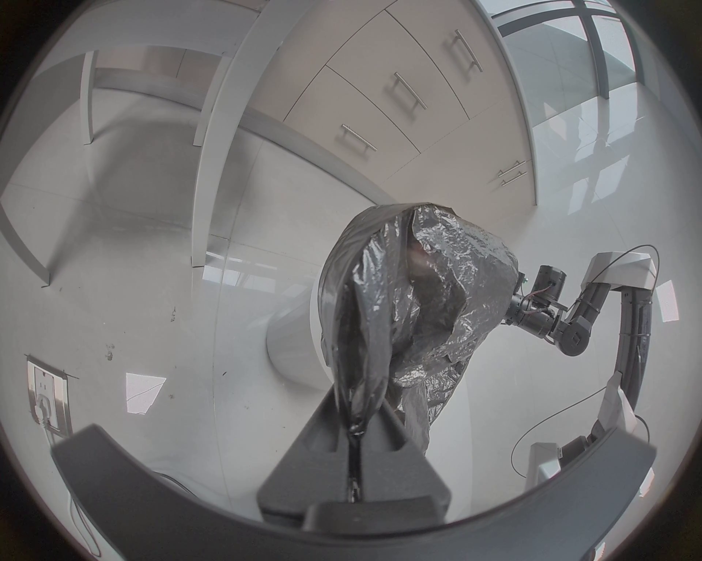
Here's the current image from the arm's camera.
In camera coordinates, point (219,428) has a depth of 0.233 m.
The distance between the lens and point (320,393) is 0.392 m.
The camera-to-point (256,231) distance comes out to 0.429 m.
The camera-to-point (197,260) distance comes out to 0.293 m.
